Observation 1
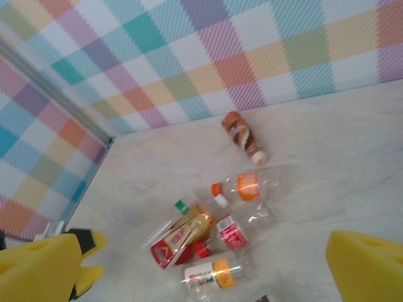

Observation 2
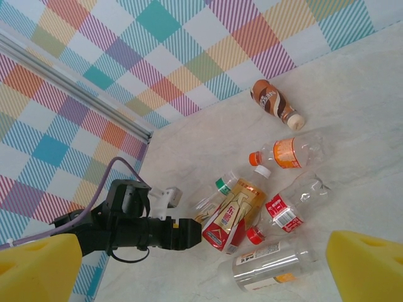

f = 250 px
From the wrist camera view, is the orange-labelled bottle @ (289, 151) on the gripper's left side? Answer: No.
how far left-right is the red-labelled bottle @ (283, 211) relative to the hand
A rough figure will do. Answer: 13 cm to the right.
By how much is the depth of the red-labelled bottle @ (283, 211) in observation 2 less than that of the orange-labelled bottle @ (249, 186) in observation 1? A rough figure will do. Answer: 8 cm.
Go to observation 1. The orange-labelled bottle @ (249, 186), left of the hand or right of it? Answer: Right.
